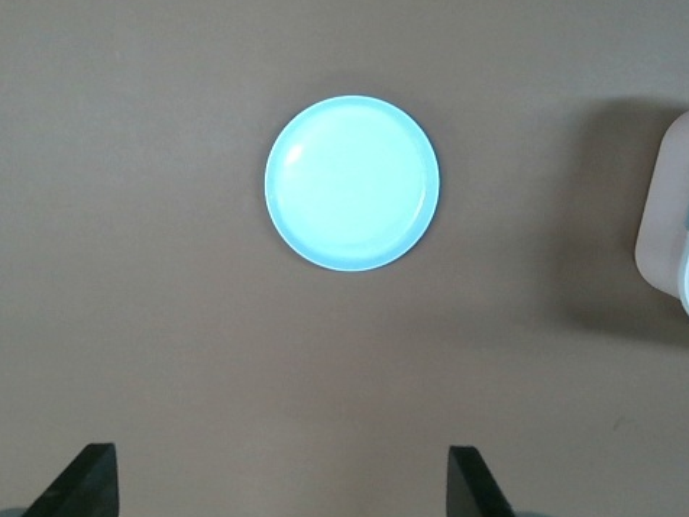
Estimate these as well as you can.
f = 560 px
Q1. What's the depth to the point at x=175, y=326? I need it in centimetres. Number only.
A1. 64.2

Q2. What's the depth to the point at x=563, y=367? I need it in centimetres. Number only.
A2. 65.0

Q3. What's the depth to the point at x=251, y=87? I need it in centimetres. Number only.
A3. 60.5

Q4. What's the depth to the point at x=51, y=100? I need it in centimetres. Number only.
A4. 60.5

Q5. What's the depth to the point at x=284, y=48? I need it in centimetres. Number only.
A5. 59.9

Q6. What's the depth to the point at x=71, y=71? I need it in centimetres. Number only.
A6. 60.1

Q7. Distance of the point at x=427, y=372 from the lens? I need it in centimetres. Number only.
A7. 65.0

Q8. Estimate how far the point at x=427, y=372 lies from the point at x=251, y=87 in the physical scene. I need it in centimetres. Number only.
A8. 37.6

